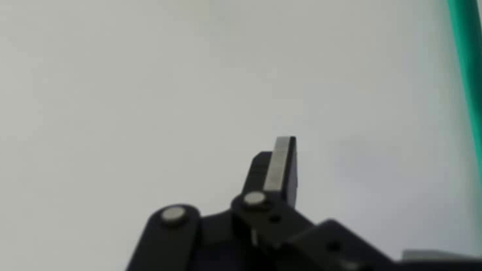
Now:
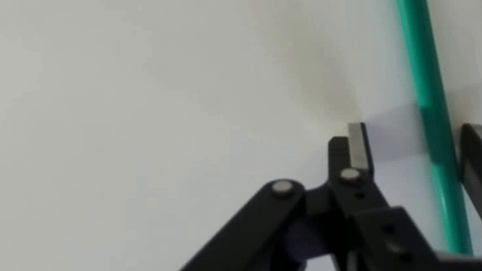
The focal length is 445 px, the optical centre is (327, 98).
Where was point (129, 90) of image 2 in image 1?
[81, 61]
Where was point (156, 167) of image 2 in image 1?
[117, 136]
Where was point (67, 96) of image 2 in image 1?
[21, 70]
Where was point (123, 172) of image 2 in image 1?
[86, 143]
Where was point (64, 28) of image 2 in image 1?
[8, 2]
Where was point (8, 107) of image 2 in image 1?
out of view
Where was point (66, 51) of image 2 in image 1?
[13, 26]
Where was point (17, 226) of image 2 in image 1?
out of view
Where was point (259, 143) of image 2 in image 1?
[215, 106]
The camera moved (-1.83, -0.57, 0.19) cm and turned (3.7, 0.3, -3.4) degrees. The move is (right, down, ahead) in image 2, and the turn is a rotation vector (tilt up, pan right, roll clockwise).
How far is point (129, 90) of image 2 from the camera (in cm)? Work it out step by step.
Same point in image 1: (81, 61)
Lens distortion: small
Corrected for the turn = (81, 61) rotated by (-3.7, -0.3, 3.4) degrees = (81, 75)
Parallax in x = 81 - 129 = -48 px
Pixels from centre = 81 - 327 = -246 px
Depth = (focal length × move right - pixels from centre × move ahead) / parallax = (445 × (-1.83) - (-246) × 0.19) / (-48) = (-814.35 - (-46.74)) / (-48) = -767.61 / (-48) = 16.0 cm
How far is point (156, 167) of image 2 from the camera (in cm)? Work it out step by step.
Same point in image 1: (117, 136)
Lens distortion: small
Corrected for the turn = (117, 136) rotated by (-3.7, -0.3, 3.4) degrees = (110, 153)
Parallax in x = 110 - 156 = -46 px
Pixels from centre = 110 - 327 = -217 px
Depth = (focal length × move right - pixels from centre × move ahead) / parallax = (445 × (-1.83) - (-217) × 0.19) / (-46) = (-814.35 - (-41.23)) / (-46) = -773.12 / (-46) = 16.8 cm
